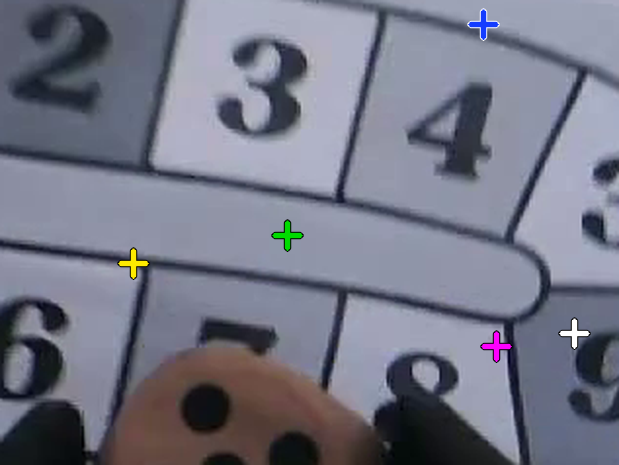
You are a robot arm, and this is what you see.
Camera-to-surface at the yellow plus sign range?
The surface at the yellow plus sign sits about 21 centimetres away.
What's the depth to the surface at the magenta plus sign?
I'd say 23 centimetres.
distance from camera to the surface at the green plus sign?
I'd estimate 22 centimetres.
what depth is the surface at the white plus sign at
Around 24 centimetres.
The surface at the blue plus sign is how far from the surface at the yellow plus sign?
The distance is about 10 centimetres.
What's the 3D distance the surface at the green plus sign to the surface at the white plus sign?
7 centimetres or so.
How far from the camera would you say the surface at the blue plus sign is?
Maybe 23 centimetres.
